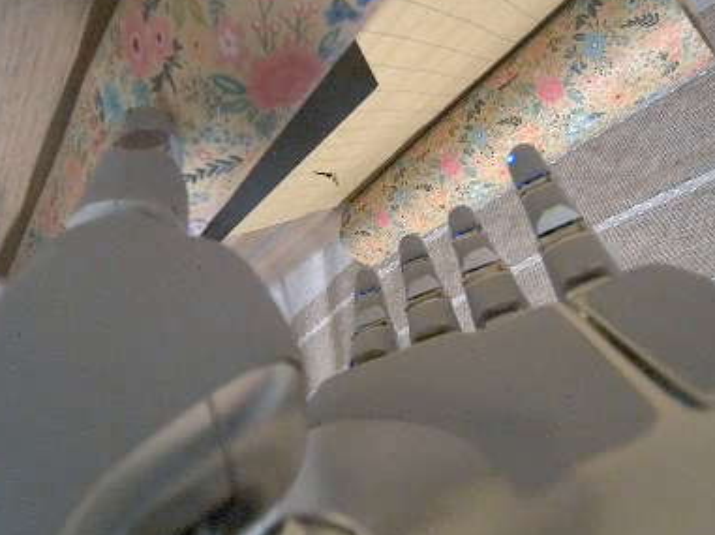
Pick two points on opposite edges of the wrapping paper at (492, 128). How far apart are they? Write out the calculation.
True size ≈ 44.4 cm
Opposite edges: (342, 234), (674, 2)
Size in the image = sqrt((674 - 342)^2 + (234 - 2)^2) = 405 px
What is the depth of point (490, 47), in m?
0.388
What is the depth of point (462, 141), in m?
0.476
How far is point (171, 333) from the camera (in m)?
0.052
